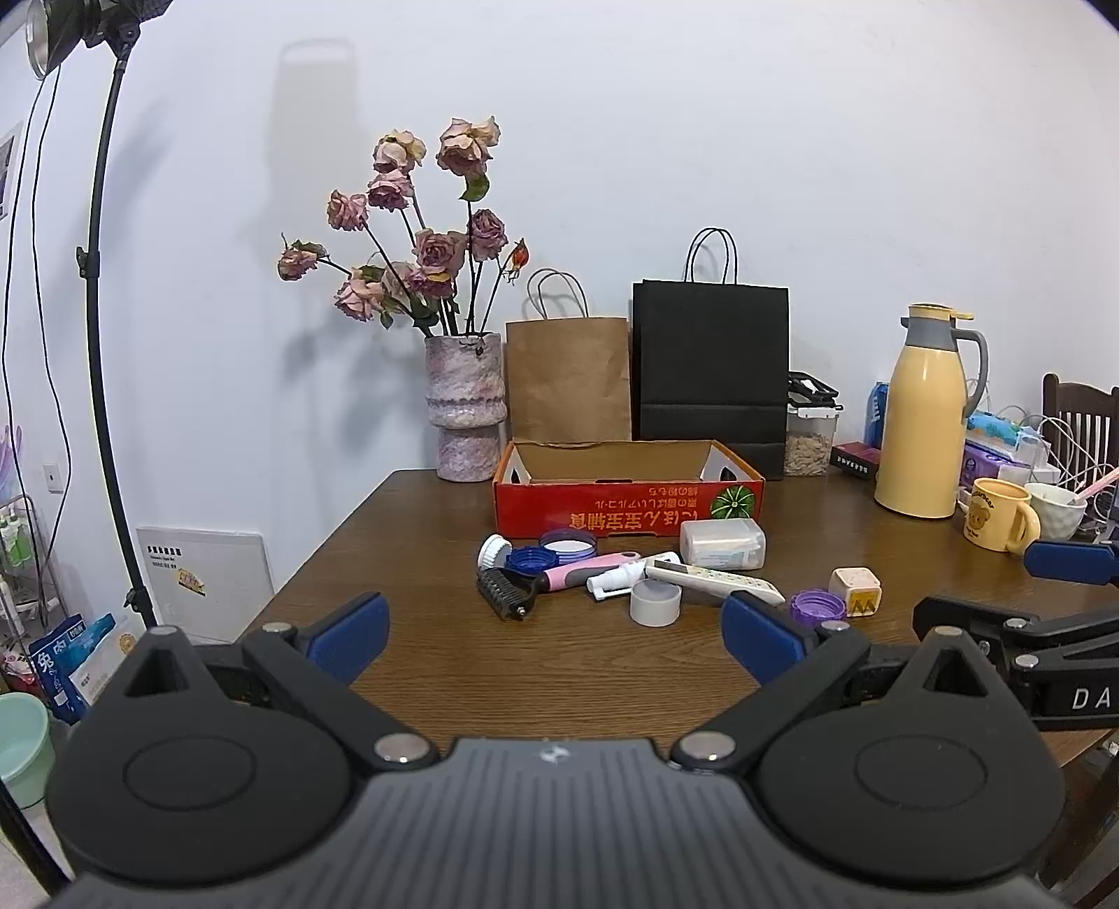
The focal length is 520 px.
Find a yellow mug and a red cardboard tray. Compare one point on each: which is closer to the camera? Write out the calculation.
Yellow mug: pixel (997, 516), depth ≈ 50.9 cm
Red cardboard tray: pixel (628, 500), depth ≈ 61.6 cm
Depths: 50.9 < 61.6
Answer: yellow mug
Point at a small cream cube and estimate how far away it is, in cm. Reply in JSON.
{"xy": [855, 591], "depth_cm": 41.7}
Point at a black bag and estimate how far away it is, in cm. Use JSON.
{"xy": [710, 363], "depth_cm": 81.6}
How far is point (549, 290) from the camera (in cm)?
89.3
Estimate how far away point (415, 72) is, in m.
0.771
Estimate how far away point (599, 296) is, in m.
0.897
